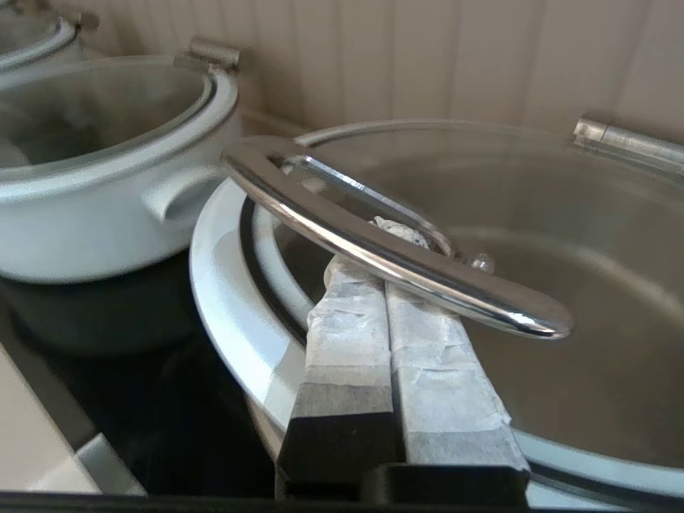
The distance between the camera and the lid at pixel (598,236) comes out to 31 centimeters.
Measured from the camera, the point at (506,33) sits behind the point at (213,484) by 11 centimeters.
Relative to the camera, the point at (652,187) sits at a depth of 30 centimeters.
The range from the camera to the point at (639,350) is 27 centimeters.
